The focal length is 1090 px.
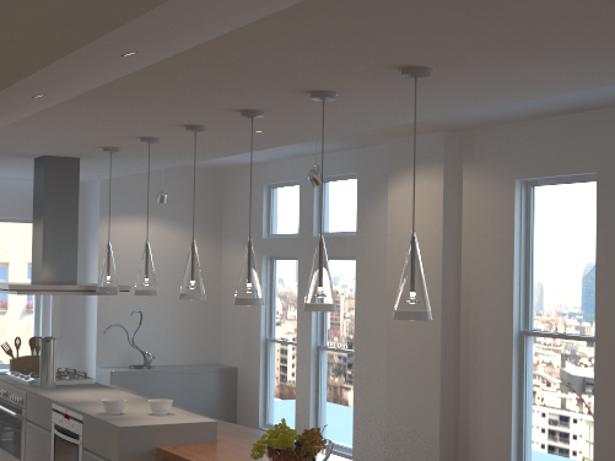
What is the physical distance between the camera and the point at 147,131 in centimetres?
651

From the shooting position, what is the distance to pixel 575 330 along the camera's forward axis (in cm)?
679

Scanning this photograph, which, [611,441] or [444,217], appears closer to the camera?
[611,441]

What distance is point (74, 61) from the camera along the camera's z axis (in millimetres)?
3065

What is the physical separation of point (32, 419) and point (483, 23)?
512 cm

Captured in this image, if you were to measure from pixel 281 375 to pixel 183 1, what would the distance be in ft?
26.1

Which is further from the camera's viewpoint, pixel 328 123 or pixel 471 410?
pixel 471 410

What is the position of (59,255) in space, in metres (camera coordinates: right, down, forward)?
(-1.85, 0.19, 8.11)

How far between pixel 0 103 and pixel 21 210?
22.3 feet

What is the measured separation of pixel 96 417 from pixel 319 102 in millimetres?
2419

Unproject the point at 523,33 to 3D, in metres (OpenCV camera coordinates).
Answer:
(0.72, -0.66, 3.63)

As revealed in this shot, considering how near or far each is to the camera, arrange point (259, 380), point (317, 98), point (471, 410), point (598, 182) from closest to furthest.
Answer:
1. point (317, 98)
2. point (598, 182)
3. point (471, 410)
4. point (259, 380)

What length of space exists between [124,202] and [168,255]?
2.27ft

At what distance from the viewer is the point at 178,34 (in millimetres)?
3171

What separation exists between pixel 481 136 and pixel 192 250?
240 cm

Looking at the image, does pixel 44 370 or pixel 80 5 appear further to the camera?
pixel 44 370

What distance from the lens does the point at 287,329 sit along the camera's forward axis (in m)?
10.1

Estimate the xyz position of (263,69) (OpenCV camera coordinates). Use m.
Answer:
(-0.18, -0.65, 4.37)

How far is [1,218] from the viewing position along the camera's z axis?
34.8 ft

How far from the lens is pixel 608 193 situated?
6425 millimetres

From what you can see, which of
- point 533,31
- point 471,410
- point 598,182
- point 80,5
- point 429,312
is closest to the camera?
point 80,5

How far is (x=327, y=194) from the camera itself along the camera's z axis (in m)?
9.44

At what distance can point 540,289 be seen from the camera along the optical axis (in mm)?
7080
